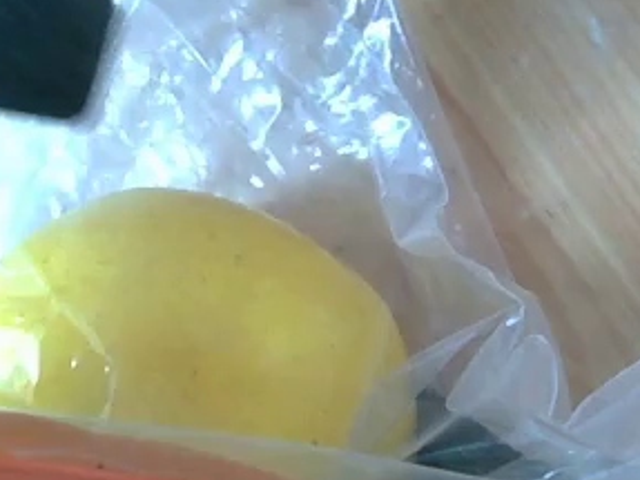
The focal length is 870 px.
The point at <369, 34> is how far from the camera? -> Approximately 15.8 cm.
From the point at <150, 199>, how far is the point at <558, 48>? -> Approximately 7.4 cm.
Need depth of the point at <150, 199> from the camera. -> Approximately 11.9 cm.
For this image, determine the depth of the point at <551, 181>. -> Approximately 15.3 cm.
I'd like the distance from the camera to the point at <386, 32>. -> Approximately 15.7 cm.
